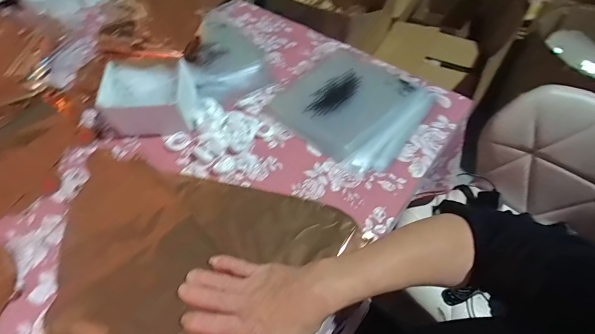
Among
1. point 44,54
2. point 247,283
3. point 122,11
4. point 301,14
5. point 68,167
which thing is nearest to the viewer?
point 247,283

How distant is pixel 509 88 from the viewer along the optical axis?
1.009 metres

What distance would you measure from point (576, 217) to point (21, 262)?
102.0cm

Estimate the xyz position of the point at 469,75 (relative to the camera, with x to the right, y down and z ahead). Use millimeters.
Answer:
(654, -350, 1207)

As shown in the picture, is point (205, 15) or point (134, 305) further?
point (205, 15)

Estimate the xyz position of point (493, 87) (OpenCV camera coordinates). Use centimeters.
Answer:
(63.5, -25.8, 102.5)

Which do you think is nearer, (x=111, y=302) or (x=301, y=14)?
(x=111, y=302)

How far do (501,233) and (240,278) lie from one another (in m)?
0.293

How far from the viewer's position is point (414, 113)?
0.540m

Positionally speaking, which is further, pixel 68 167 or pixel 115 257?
pixel 68 167

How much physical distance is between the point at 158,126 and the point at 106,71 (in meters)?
0.112

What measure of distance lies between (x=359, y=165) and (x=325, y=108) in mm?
121

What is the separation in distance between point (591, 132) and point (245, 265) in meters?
0.743

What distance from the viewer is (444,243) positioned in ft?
1.152

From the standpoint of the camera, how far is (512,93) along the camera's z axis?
3.375 ft

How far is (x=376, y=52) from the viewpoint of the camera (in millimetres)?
1413

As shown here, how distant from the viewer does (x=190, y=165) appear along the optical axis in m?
0.487

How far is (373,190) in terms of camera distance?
46.0 centimetres

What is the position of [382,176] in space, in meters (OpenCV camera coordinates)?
(0.127, 0.014, 0.470)

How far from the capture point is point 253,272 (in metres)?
0.371

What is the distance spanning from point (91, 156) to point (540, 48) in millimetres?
1130

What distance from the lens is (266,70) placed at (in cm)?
62.2

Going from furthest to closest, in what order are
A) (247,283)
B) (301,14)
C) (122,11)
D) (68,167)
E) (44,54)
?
(301,14) → (122,11) → (44,54) → (68,167) → (247,283)
